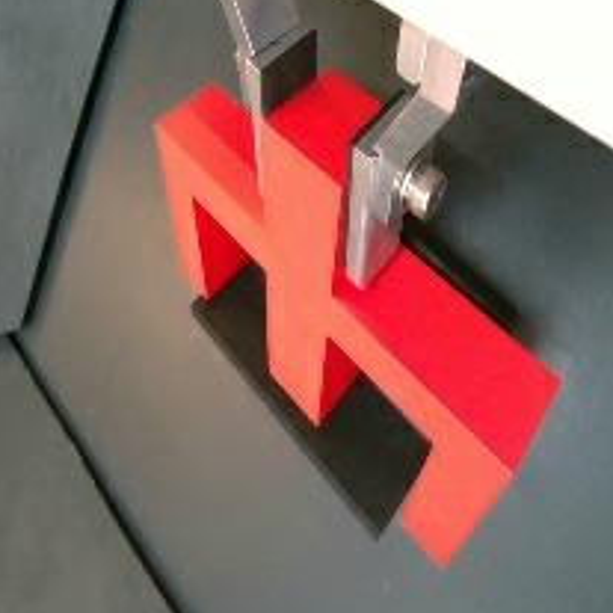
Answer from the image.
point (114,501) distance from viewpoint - 32.0 centimeters
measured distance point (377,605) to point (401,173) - 18.4 centimeters
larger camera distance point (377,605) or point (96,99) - point (96,99)
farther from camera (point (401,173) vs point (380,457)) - point (380,457)
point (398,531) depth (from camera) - 22.4 centimeters
